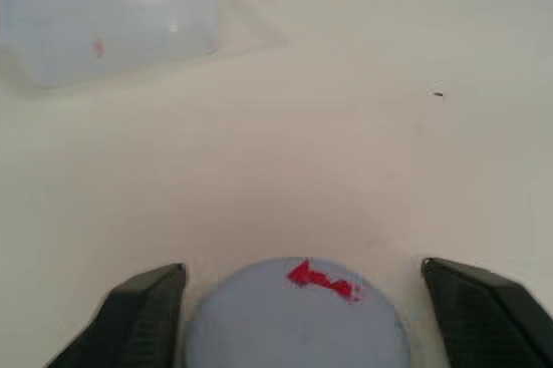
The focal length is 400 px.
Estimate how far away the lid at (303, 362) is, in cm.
8.2
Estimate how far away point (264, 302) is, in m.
0.086
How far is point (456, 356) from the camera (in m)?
0.082
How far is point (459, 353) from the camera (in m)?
0.081
